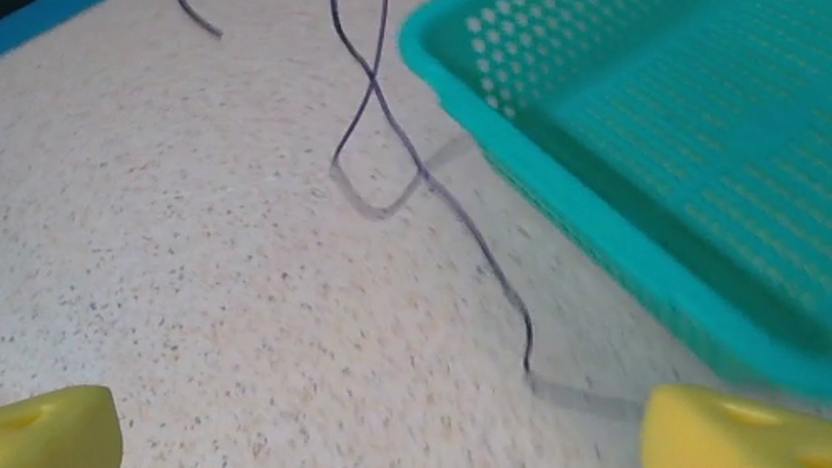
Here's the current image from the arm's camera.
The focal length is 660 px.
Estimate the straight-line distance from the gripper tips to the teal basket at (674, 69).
Close to 399 mm.
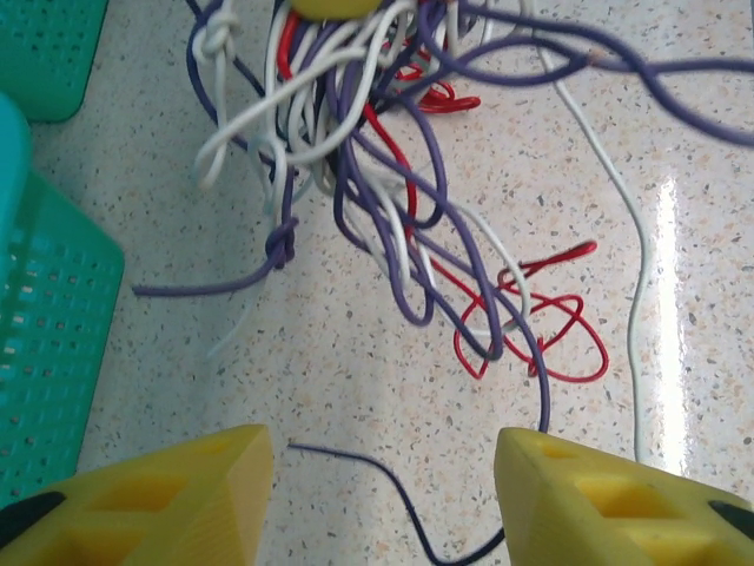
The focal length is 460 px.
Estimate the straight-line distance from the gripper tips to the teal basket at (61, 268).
Close to 187 mm.
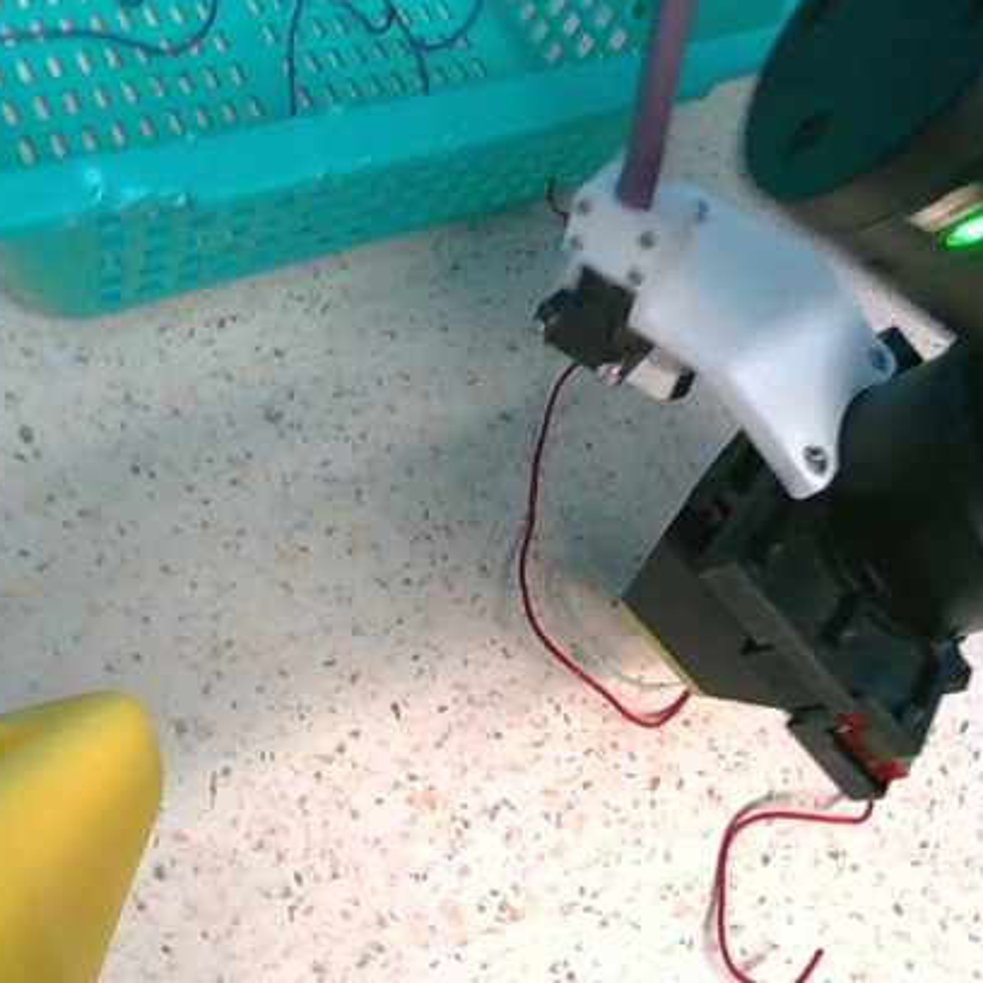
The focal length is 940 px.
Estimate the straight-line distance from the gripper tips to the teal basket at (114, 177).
Close to 144 mm.
